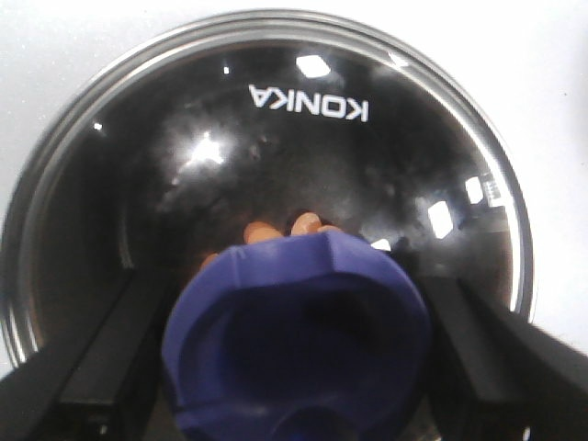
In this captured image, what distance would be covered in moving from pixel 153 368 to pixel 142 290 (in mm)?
17

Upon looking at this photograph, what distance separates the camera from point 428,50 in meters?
0.23

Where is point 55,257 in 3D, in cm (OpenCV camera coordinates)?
(-8.0, 1.9, 15.2)

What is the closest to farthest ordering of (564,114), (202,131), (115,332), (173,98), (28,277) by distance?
(115,332) < (28,277) < (173,98) < (202,131) < (564,114)

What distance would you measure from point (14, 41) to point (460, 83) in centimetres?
21.9

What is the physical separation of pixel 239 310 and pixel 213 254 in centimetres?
13.2

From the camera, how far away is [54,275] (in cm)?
15.1

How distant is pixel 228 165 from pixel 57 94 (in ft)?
0.30

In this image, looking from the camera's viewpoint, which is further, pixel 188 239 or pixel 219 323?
pixel 188 239

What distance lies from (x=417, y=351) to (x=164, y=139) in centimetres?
13.4

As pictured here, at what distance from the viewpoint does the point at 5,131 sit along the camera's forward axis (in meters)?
0.22

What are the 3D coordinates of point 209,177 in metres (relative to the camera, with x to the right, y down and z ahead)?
(-0.038, -0.010, 0.203)

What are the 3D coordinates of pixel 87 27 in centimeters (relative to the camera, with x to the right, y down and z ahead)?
(-9.8, -8.2, 21.5)

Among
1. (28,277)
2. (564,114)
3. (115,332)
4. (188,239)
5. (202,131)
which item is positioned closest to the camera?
(115,332)

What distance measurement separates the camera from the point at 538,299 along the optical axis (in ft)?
0.84

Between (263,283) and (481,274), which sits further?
(481,274)

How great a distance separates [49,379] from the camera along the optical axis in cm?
7.2

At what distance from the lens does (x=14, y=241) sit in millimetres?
143

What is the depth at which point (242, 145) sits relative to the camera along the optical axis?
7.88 inches

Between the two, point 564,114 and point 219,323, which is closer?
point 219,323

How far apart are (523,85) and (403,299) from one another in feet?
0.65

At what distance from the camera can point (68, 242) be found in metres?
0.16

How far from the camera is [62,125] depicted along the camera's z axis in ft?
0.48
